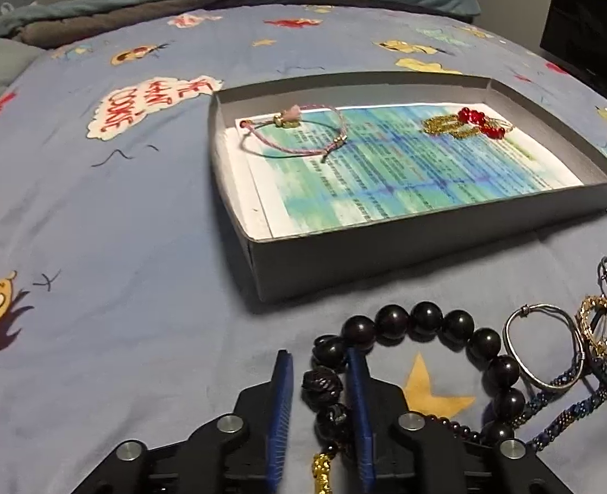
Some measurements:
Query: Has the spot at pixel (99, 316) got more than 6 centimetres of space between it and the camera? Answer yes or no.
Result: Yes.
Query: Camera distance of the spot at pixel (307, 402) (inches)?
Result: ~4.5 inches.
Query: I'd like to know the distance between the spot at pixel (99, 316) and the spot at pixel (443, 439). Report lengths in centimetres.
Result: ~15.2 centimetres.
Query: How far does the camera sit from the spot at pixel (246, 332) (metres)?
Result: ~0.134 metres.
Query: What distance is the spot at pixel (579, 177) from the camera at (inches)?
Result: ~8.7 inches.
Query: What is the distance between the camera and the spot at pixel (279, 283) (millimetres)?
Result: ~134 millimetres.
